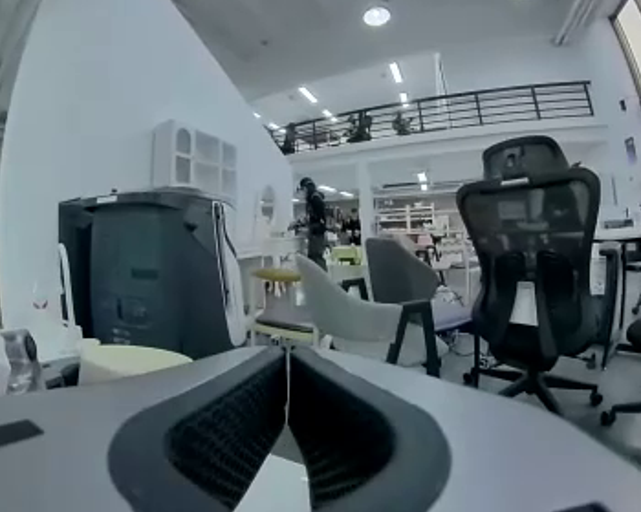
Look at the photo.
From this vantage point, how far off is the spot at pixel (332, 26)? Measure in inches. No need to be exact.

~197in

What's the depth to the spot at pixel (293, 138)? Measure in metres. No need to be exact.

~6.64m

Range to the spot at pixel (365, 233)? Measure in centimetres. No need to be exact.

~585cm

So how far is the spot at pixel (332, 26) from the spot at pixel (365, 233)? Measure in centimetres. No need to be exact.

~479cm

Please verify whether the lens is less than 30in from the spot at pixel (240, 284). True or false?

false

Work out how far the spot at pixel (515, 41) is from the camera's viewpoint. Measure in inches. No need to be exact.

~156in

